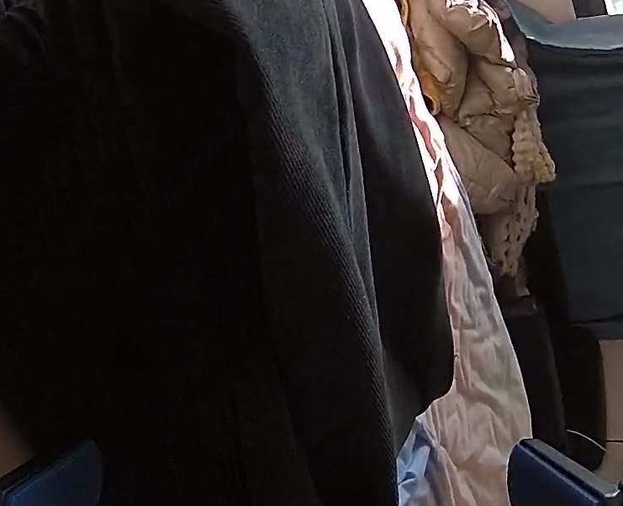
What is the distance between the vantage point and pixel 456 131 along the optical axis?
138.9 cm

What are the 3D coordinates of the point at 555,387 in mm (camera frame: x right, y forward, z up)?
(605, 1452, -327)

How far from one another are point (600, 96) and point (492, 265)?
2.077 ft

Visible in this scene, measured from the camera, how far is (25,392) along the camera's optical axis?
17.4 centimetres

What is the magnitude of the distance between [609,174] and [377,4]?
4.941 ft

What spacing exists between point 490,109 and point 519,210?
345 millimetres

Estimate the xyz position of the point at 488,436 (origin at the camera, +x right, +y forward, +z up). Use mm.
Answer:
(241, 805, -247)

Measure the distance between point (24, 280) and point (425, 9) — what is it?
1.26m

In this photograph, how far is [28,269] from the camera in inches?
6.45

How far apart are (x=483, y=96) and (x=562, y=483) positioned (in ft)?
4.50

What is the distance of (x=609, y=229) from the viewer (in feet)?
6.42

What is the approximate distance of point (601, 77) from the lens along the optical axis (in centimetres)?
164.3

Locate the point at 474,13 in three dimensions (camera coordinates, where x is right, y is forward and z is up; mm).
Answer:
(342, 1231, 508)

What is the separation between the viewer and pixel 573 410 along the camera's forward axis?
1.84 meters

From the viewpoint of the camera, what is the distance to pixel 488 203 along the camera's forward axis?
1.42 metres

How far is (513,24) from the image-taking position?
60.71 inches

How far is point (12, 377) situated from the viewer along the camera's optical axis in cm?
17.3
